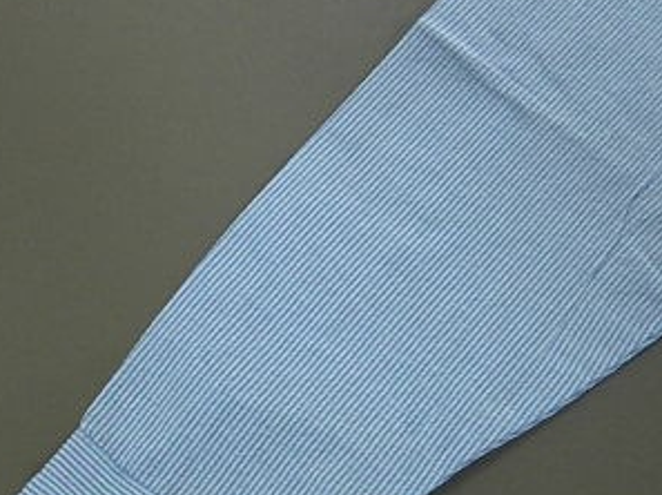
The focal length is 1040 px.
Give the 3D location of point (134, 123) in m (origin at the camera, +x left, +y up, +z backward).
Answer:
(0.087, 0.055, -0.460)

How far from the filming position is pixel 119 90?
0.47 metres

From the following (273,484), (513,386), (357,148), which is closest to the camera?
(273,484)

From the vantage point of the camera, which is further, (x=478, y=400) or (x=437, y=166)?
(x=437, y=166)

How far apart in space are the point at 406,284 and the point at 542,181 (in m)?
0.08

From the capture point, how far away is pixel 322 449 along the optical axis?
417 millimetres

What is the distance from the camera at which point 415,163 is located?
0.47 meters

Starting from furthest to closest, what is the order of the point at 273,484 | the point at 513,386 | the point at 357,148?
the point at 357,148, the point at 513,386, the point at 273,484

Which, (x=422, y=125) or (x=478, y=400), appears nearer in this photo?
(x=478, y=400)

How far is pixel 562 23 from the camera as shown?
1.663ft

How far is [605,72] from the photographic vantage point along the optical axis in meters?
0.50

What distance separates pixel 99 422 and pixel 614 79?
0.924ft

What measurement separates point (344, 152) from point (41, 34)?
0.15 m

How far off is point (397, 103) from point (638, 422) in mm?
174

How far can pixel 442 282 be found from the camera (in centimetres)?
45.4

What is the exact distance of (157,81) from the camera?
46.9 centimetres

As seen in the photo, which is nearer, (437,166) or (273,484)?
(273,484)

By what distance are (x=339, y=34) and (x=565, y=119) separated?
10.9 cm

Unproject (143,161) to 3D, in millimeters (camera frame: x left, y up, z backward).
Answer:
(83, 38, -455)

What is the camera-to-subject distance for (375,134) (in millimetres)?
475

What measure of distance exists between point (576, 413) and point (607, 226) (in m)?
0.09

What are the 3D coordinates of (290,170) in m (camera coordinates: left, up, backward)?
(0.018, 0.034, -0.462)

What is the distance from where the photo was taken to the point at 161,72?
1.545 ft
